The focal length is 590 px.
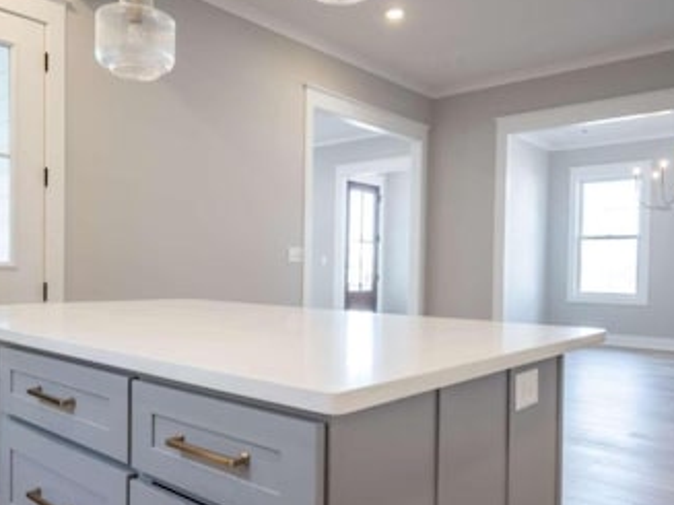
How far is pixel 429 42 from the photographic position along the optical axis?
484cm

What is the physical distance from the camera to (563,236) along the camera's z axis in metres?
8.71

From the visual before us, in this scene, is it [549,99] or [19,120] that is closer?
[19,120]

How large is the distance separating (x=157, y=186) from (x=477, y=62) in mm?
3169

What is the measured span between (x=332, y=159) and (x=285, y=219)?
416 cm

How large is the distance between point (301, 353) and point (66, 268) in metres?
2.54

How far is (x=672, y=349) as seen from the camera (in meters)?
7.69

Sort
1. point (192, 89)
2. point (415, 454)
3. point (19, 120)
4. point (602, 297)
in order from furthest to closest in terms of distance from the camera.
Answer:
point (602, 297), point (192, 89), point (19, 120), point (415, 454)

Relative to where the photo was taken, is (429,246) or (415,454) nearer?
(415,454)

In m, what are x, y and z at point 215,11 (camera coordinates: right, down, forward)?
(-0.83, -1.61, 3.96)

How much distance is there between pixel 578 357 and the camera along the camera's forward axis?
6775 mm

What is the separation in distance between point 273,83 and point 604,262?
598 cm

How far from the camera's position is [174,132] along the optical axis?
145 inches

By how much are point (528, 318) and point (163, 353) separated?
314 inches

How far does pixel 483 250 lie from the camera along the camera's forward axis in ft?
19.2

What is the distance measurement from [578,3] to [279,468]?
4.24 m

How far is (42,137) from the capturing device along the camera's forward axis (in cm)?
303

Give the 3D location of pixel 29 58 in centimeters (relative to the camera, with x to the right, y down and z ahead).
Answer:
(-162, -101, 300)

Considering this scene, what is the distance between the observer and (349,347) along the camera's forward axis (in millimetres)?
1141

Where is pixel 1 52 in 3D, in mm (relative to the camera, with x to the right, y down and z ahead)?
(-1723, -1019, 2917)

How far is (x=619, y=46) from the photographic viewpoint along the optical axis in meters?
4.97

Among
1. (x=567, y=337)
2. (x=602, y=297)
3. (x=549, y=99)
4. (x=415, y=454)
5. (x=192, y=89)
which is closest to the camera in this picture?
(x=415, y=454)

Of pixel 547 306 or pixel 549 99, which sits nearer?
pixel 549 99
